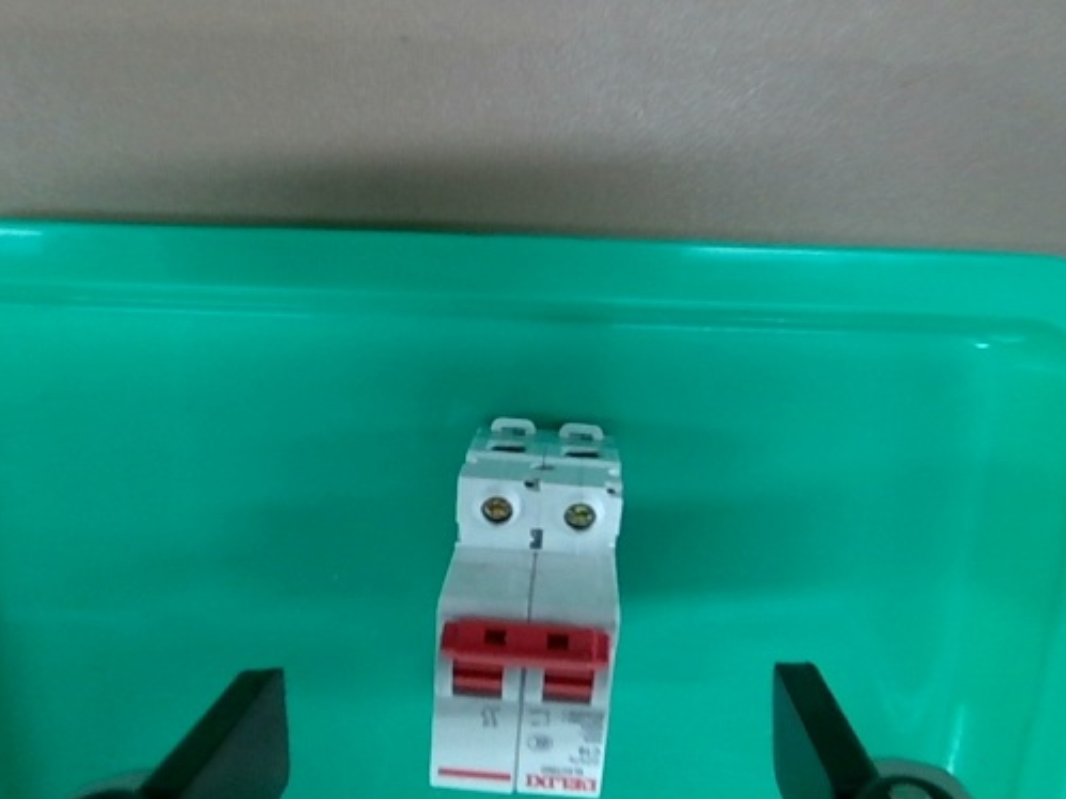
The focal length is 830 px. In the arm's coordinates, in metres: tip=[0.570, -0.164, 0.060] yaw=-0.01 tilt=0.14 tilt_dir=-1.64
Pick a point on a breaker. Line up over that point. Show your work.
Breaker: at (528, 594)
Where the gripper would land: (529, 680)
Offset right in the picture ~ 0.001 m
Offset up in the picture ~ 0.016 m
Picture right, in the arm's axes = (cos(yaw), sin(yaw)) = (cos(-0.01), sin(-0.01)) = (1.000, -0.010)
Picture up, in the arm's axes = (-sin(yaw), cos(yaw)) = (0.010, 1.000)
Move = offset right * picture right + offset up * picture up = 0.001 * (1.000, -0.010) + 0.016 * (0.010, 1.000) = (0.001, 0.016) m
Goal = tip + move = (0.570, -0.164) + (0.001, 0.016) = (0.571, -0.148) m
Distance to move = sqrt(0.001**2 + 0.016**2) = 0.016 m
Lined up before the move (within 0.02 m)? 0.016 < 0.02, so yes
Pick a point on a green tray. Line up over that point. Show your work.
Green tray: at (182, 441)
Where the gripper would land: (529, 680)
Offset right in the picture ~ -0.094 m
Offset up in the picture ~ 0.030 m
Picture right, in the arm's axes = (cos(yaw), sin(yaw)) = (cos(-0.01), sin(-0.01)) = (1.000, -0.010)
Picture up, in the arm's axes = (-sin(yaw), cos(yaw)) = (0.010, 1.000)
Move = offset right * picture right + offset up * picture up = -0.094 * (1.000, -0.010) + 0.030 * (0.010, 1.000) = (-0.094, 0.031) m
Goal = tip + move = (0.570, -0.164) + (-0.094, 0.031) = (0.476, -0.133) m
Distance to move = sqrt((-0.094)**2 + 0.031**2) = 0.099 m
Lined up before the move (within 0.02 m)? 0.099 >= 0.02, so no
